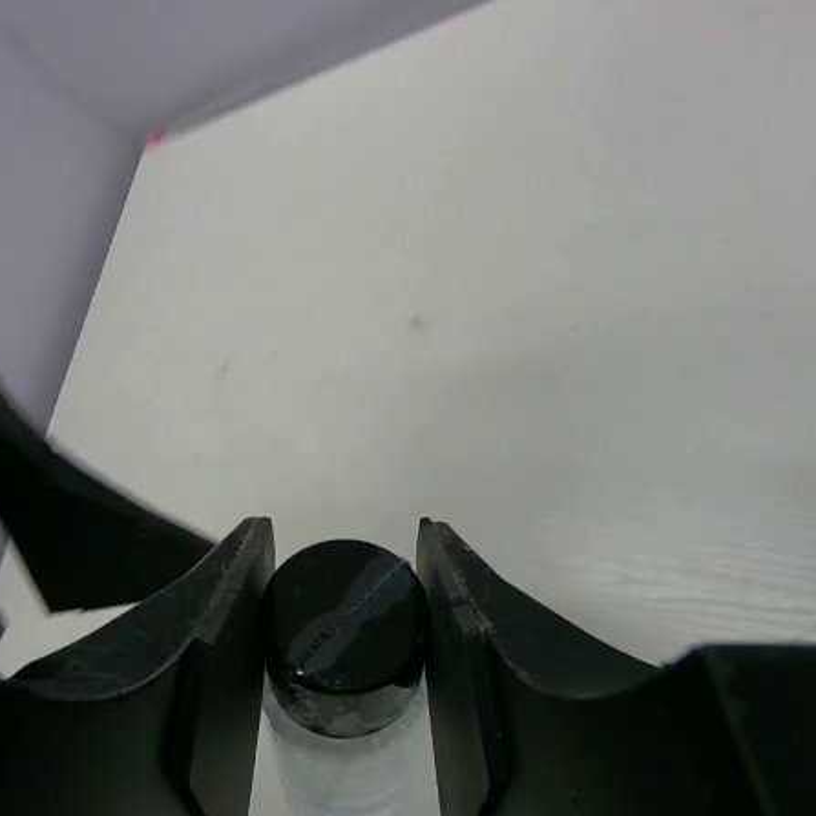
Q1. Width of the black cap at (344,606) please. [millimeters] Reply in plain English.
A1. In reality, the black cap at (344,606) is 26 mm wide.

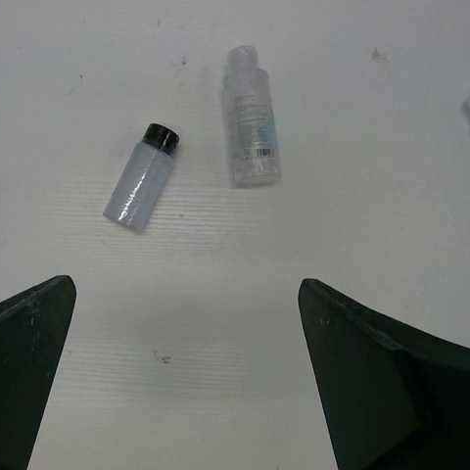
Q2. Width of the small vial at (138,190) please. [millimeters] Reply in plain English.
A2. In reality, the small vial at (138,190) is 35 mm wide.

